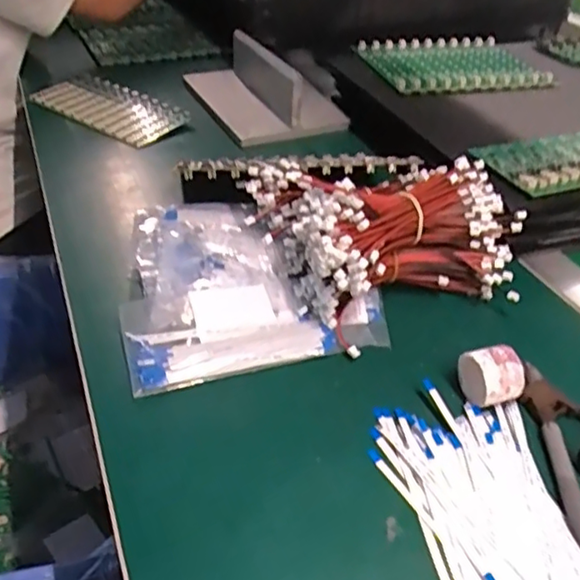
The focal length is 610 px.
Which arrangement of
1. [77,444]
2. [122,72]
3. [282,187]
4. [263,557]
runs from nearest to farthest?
[263,557], [282,187], [77,444], [122,72]

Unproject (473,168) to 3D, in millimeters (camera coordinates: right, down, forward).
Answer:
(138, -91, 463)

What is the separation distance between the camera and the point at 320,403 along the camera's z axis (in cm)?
37.3

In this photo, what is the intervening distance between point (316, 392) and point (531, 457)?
0.420ft

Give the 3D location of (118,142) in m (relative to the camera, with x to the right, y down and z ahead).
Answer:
(-0.173, -0.149, 0.622)

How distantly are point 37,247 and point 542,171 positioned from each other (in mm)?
549

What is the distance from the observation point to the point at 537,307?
1.464ft

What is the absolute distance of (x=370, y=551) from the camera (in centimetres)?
30.6

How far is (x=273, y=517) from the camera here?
0.322 m

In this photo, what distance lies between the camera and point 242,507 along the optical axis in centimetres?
32.5

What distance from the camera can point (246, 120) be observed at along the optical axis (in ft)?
2.096

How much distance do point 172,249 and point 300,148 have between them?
0.260 m

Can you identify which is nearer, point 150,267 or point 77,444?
point 150,267

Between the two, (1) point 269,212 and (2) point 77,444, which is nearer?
(1) point 269,212

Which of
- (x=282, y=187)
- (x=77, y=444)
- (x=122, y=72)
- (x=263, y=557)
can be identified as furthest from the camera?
(x=122, y=72)

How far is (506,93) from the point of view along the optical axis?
655 millimetres

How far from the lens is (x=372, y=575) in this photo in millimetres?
296

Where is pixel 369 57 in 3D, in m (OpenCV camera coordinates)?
(0.094, -0.275, 0.728)

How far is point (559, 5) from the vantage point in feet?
3.087

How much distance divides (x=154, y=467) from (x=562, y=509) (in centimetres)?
22.1

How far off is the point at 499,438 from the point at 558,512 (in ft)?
0.159

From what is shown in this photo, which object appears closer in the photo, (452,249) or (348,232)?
(348,232)

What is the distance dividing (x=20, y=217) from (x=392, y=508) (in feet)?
1.945
